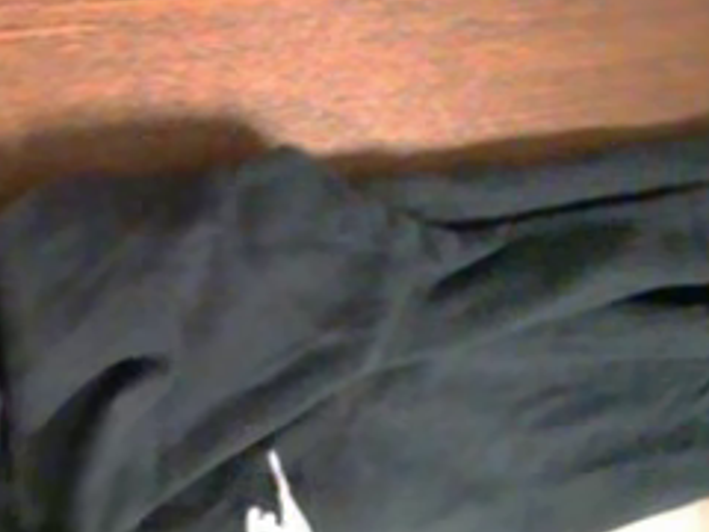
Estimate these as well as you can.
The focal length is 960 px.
The distance separating the surface at (533, 495) and the surface at (571, 131) is roughly 11.9 cm.
As the crow flies, the surface at (36, 320) to the surface at (704, 10) is 25.6 cm.
Of the surface at (533, 495) and the surface at (367, 421), the shallower in depth is the surface at (367, 421).
In camera coordinates, the surface at (107, 152) has a depth of 25.0 cm.
